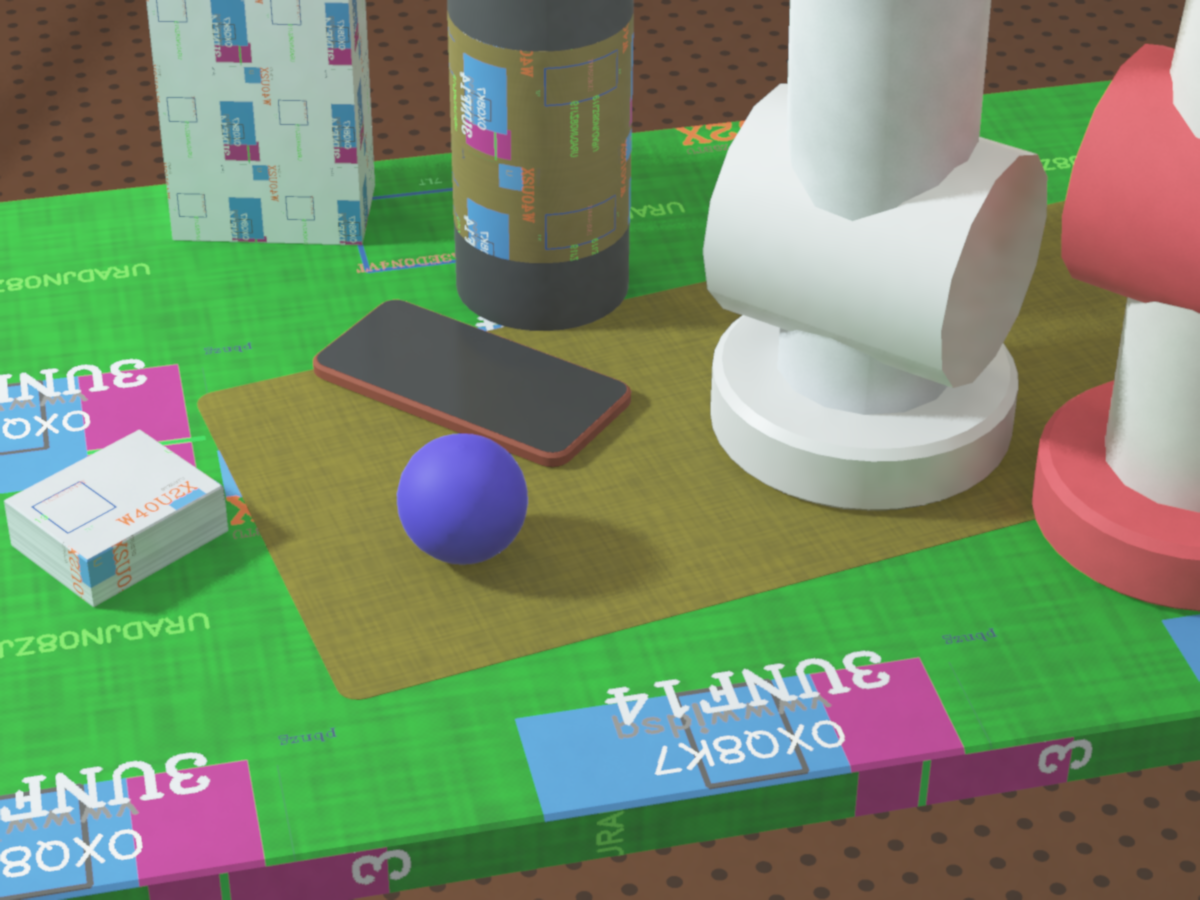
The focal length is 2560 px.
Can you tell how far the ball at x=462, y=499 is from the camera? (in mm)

I'd say 1083 mm.

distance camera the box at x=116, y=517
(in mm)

Around 1103 mm.

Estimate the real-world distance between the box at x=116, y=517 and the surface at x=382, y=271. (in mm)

Close to 258 mm.

